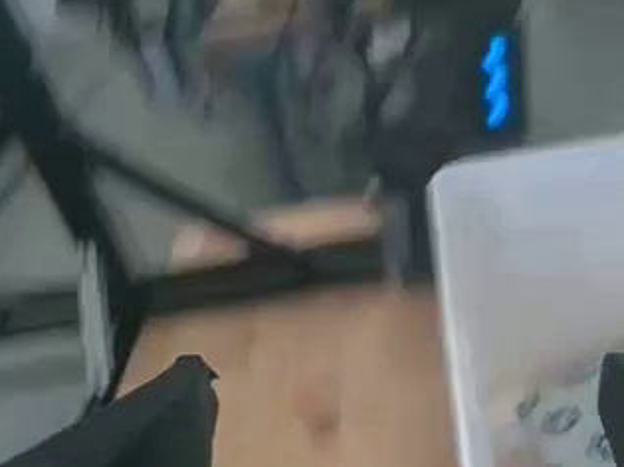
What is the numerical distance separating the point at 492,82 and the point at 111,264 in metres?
0.442

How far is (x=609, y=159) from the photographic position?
1.377ft

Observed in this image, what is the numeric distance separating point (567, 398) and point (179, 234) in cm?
47.6

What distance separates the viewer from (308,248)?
0.756m

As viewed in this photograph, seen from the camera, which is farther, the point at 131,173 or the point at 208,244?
the point at 208,244

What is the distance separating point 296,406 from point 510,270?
9.42 inches

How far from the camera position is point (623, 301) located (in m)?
0.472

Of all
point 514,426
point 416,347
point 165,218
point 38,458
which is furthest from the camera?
point 165,218

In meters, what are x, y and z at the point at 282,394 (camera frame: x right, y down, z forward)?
(-0.027, 0.152, 0.596)

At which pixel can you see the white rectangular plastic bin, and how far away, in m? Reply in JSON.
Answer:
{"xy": [521, 321], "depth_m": 0.482}

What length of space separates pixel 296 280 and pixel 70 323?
27.0cm

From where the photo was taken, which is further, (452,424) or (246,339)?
(246,339)

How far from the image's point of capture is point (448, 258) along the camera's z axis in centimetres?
41.3

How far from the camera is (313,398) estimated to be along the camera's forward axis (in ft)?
1.905

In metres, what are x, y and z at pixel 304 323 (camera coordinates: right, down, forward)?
(-0.007, 0.096, 0.676)

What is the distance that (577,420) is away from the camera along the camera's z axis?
0.482 metres

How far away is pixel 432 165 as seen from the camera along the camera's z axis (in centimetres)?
62.0

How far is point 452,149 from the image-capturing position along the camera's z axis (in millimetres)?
602
